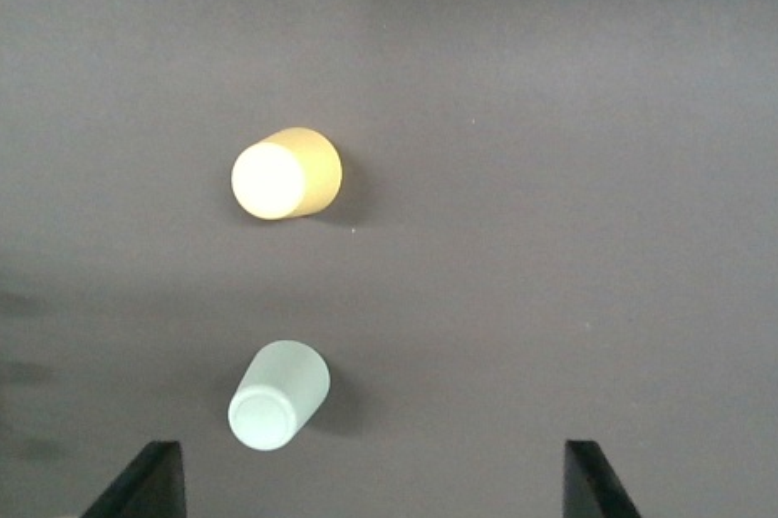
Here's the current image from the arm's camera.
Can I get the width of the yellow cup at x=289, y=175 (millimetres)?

It measures about 64mm.

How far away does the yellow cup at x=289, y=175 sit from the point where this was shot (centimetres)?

The camera is 48.2cm from the yellow cup at x=289, y=175.

